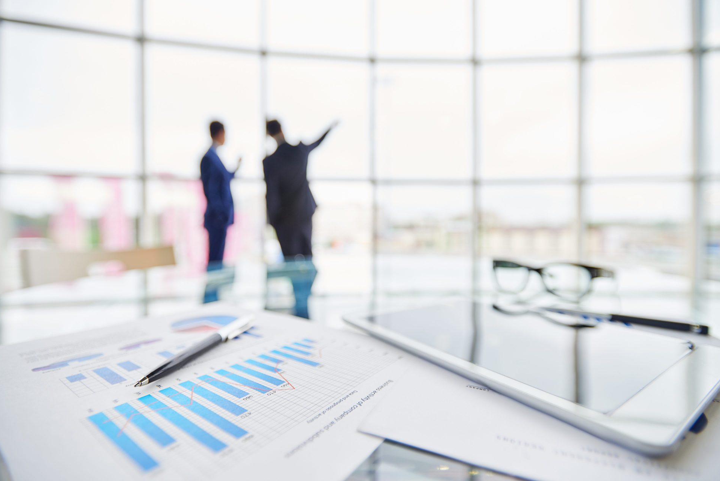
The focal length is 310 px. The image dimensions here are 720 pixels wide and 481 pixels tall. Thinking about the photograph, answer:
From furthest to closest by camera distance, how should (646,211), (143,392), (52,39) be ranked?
(646,211) → (52,39) → (143,392)

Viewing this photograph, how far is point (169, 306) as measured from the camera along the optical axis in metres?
0.73

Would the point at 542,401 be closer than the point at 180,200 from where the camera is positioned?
Yes

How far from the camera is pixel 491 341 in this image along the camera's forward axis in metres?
0.39

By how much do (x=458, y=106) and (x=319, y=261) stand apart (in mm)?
2690

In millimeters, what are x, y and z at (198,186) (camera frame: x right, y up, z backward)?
(-1644, 552, -3127)

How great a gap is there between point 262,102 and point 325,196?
109cm

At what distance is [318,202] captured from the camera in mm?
3147

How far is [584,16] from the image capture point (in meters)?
3.01

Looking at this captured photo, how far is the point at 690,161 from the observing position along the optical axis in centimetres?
300

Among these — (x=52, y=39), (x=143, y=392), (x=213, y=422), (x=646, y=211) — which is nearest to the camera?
(x=213, y=422)

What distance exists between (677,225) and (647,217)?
376 millimetres

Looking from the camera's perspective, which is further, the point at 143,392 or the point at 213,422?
the point at 143,392

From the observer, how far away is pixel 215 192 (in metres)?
2.32

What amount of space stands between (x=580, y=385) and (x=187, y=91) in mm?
3575

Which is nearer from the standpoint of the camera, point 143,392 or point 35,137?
point 143,392

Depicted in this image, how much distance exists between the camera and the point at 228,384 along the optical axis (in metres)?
0.30

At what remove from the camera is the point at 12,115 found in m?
2.56

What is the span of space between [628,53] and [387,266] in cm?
351

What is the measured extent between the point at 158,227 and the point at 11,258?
205 cm

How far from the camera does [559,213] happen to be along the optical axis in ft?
10.6

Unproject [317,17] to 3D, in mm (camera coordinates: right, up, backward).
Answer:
(-433, 2260, -3127)

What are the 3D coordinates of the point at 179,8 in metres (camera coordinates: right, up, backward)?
(-1.69, 2.17, -2.87)
